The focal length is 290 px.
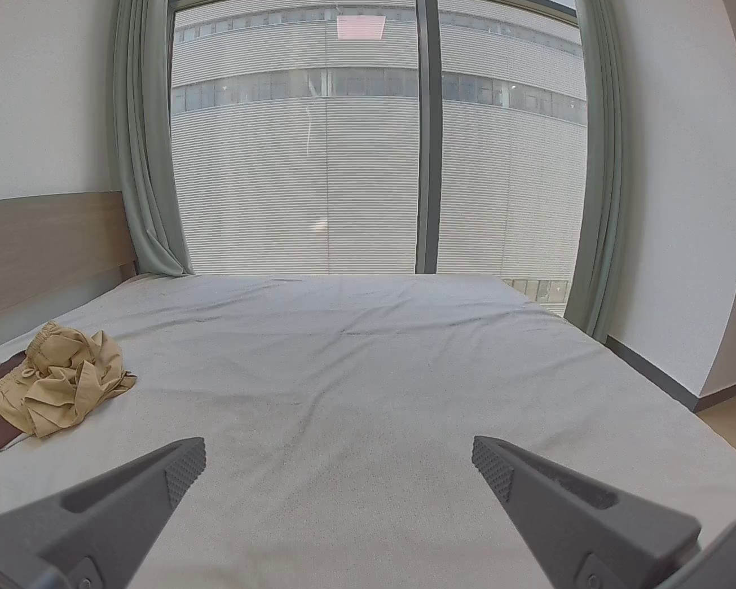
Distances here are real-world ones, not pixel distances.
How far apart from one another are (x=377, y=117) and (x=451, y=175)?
49.1cm

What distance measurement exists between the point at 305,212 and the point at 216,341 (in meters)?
0.96

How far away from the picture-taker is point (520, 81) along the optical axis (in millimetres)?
1291

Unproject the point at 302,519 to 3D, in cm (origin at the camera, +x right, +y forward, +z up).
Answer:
(-7.5, 30.0, -27.9)

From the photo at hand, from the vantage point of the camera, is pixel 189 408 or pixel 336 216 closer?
pixel 189 408

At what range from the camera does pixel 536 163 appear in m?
1.42

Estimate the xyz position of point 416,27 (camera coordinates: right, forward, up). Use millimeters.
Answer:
(302, 1256, 1451)

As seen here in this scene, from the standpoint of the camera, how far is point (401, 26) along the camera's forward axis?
124.6 centimetres

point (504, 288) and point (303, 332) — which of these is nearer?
point (303, 332)

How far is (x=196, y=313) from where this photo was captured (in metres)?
0.89

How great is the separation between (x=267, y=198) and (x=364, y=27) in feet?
3.57

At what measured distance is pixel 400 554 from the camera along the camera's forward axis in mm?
264

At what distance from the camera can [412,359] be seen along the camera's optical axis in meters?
0.69

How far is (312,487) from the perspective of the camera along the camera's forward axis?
13.78 inches

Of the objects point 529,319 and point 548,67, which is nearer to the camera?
point 529,319

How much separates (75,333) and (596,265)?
2141 mm

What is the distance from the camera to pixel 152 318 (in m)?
0.82

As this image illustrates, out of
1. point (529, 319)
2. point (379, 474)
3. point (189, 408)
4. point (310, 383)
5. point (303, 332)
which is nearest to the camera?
point (379, 474)

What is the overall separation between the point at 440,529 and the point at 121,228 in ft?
5.83

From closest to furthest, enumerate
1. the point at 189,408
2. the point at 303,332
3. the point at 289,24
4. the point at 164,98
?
the point at 189,408 → the point at 303,332 → the point at 164,98 → the point at 289,24

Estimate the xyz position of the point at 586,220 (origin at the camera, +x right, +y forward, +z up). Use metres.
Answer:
(1.209, 1.391, 0.400)

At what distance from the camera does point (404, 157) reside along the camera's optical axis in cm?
146.6

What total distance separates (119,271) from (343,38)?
5.623 feet
